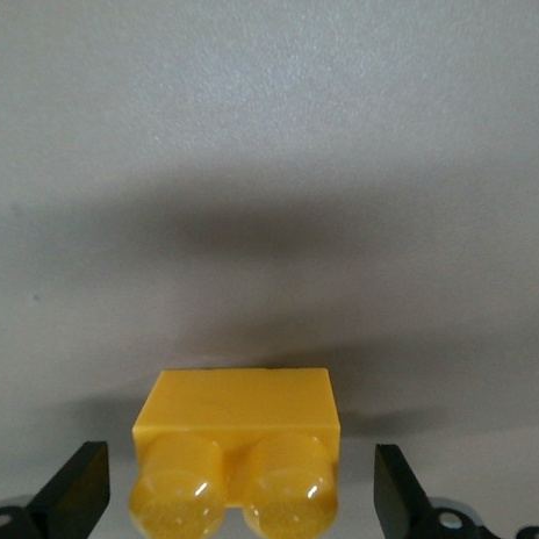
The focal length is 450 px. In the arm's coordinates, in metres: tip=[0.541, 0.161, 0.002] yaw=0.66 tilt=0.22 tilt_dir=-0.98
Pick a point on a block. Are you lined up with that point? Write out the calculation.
Block: pixel (246, 438)
Where the gripper would land: (245, 436)
Offset right in the image ~ 0.004 m
Offset up in the image ~ 0.023 m
Image right, in the arm's axes = (cos(yaw), sin(yaw)) = (cos(0.66), sin(0.66)) = (0.790, 0.613)
Image up, in the arm's axes = (-sin(yaw), cos(yaw)) = (-0.613, 0.790)
Move = offset right * image right + offset up * image up = 0.004 * (0.790, 0.613) + 0.023 * (-0.613, 0.790) = (-0.011, 0.021) m
Goal = tip + move = (0.541, 0.161) + (-0.011, 0.021) = (0.530, 0.182) m
Distance to move = sqrt((-0.011)**2 + 0.021**2) = 0.024 m
Lined up (within 0.02 m)? 0.024 >= 0.02, so no
